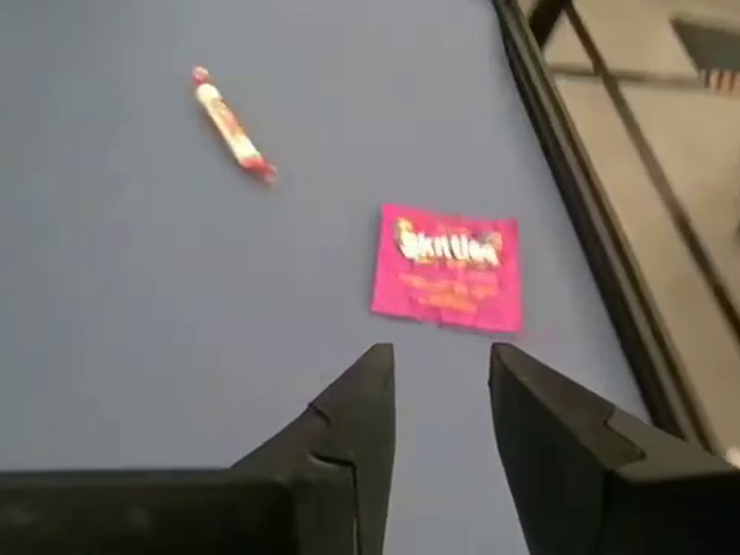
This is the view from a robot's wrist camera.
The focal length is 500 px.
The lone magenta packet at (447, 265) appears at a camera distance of 28 centimetres.
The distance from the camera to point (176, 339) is 24 centimetres.
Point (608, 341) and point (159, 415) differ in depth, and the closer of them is point (159, 415).
